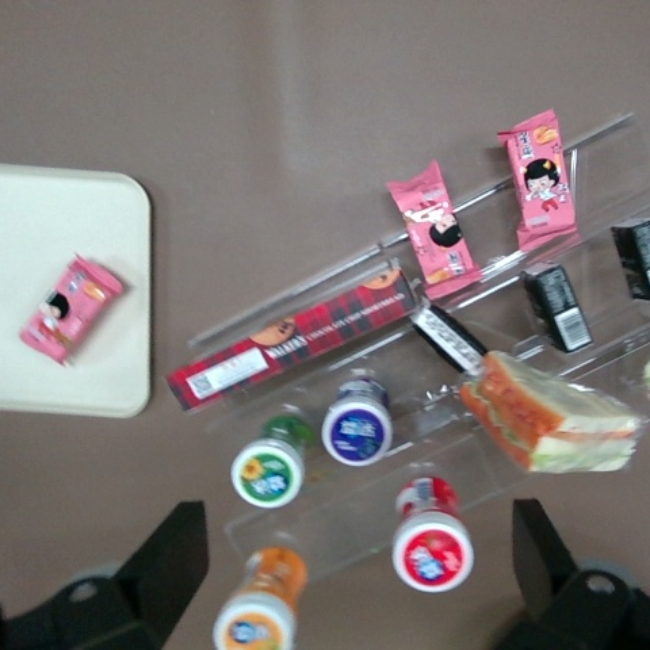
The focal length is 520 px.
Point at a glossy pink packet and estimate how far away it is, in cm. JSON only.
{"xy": [534, 142], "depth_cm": 49.0}
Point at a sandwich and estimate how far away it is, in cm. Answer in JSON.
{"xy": [555, 425], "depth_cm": 32.9}
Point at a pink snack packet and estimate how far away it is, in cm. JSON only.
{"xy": [450, 270], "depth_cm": 50.9}
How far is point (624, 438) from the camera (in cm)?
41.6
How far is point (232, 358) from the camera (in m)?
0.475
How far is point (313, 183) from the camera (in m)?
0.559
